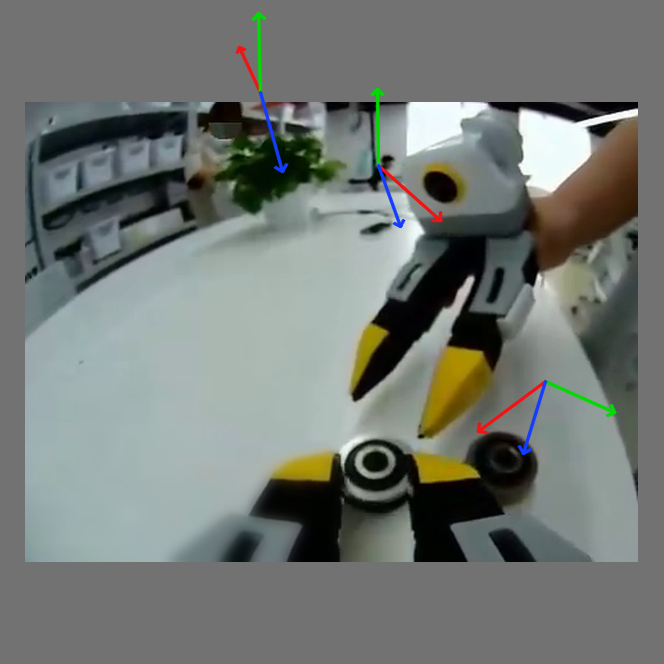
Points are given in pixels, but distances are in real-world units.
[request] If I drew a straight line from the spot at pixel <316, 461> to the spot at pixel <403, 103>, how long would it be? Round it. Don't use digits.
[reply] five hundred sixty centimetres
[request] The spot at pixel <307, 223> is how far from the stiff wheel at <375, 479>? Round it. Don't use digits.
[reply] seventy-six centimetres
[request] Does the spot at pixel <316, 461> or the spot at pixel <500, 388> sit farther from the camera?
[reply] the spot at pixel <500, 388>
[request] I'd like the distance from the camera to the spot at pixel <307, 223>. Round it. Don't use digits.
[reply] seventy-six centimetres
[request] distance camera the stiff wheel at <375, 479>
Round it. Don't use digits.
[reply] eleven centimetres
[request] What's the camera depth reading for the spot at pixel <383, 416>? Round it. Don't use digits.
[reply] seventeen centimetres
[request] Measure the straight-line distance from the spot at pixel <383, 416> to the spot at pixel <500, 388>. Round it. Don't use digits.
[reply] nine centimetres
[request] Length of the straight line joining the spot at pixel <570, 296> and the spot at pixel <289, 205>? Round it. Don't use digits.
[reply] two hundred thirty-four centimetres
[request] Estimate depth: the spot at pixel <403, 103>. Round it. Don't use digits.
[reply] three hundred fifty-seven centimetres
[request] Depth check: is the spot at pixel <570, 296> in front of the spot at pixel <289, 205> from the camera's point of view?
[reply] no
